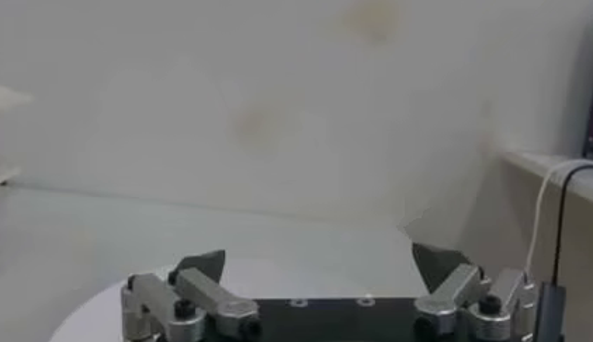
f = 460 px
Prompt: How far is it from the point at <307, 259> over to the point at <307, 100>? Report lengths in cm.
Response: About 25.0 cm.

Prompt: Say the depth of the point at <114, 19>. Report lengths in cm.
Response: About 66.9 cm.

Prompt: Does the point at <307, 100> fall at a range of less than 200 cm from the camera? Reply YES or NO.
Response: YES.

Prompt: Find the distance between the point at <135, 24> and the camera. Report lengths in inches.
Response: About 26.4 in.

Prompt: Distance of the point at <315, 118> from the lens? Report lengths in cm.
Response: About 72.4 cm.

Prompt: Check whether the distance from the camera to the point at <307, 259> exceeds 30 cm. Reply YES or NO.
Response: YES.

